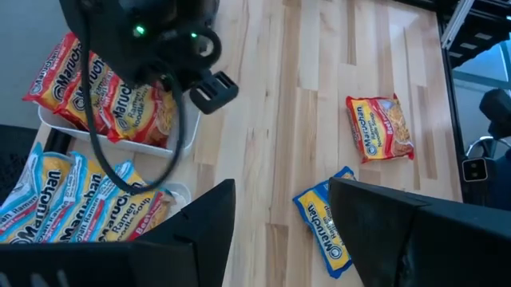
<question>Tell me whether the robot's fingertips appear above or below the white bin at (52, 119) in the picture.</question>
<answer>In the picture, the robot's fingertips are below the white bin at (52, 119).</answer>
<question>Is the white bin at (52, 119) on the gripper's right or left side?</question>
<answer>Left, no doubt.</answer>
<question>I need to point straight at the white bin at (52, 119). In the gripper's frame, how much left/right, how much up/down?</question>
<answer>It's 27.0 cm to the left and 2.4 cm down in the gripper's frame.</answer>
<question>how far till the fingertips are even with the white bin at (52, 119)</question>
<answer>It's 21.6 cm.</answer>
